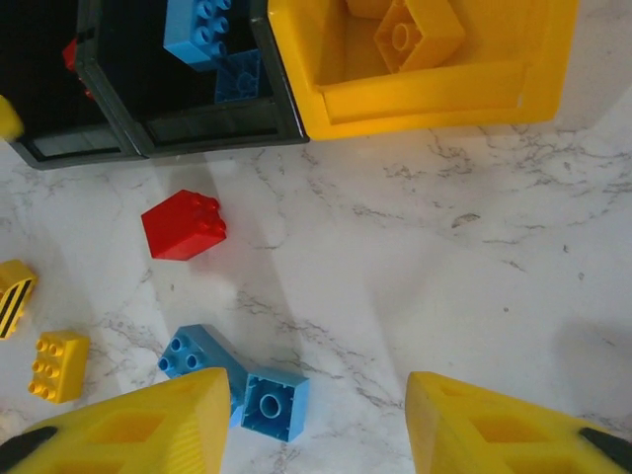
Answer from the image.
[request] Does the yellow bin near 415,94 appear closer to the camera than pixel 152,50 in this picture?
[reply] yes
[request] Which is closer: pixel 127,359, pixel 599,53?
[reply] pixel 599,53
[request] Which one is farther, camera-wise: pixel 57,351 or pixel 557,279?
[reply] pixel 57,351
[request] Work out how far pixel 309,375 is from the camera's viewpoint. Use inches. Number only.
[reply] 9.1
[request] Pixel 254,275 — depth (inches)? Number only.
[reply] 10.0
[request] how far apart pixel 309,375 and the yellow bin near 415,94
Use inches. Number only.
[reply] 6.5
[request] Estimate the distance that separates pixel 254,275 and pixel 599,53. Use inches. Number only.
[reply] 8.8
